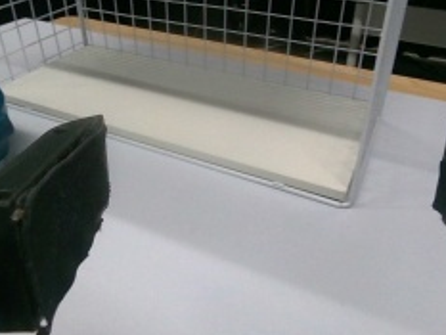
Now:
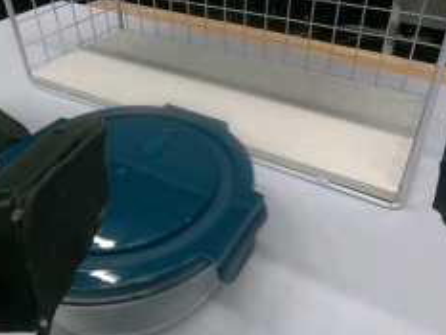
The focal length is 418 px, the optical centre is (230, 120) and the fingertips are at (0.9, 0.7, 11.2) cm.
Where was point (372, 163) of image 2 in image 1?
[323, 166]
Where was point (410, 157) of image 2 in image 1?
[360, 160]
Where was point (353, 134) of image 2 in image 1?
[306, 140]
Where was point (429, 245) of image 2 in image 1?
[377, 240]
